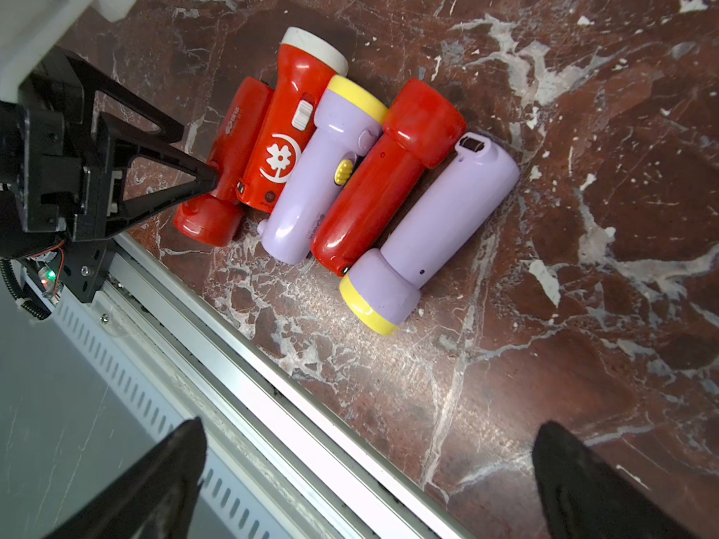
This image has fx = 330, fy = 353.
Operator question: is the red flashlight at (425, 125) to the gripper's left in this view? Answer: no
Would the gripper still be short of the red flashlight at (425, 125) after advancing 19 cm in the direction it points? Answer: no
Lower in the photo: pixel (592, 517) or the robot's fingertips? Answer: pixel (592, 517)
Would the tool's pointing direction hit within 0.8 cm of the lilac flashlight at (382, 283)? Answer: no
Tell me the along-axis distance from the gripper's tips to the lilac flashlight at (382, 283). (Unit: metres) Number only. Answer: 0.101
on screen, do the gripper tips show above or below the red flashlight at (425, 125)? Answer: below
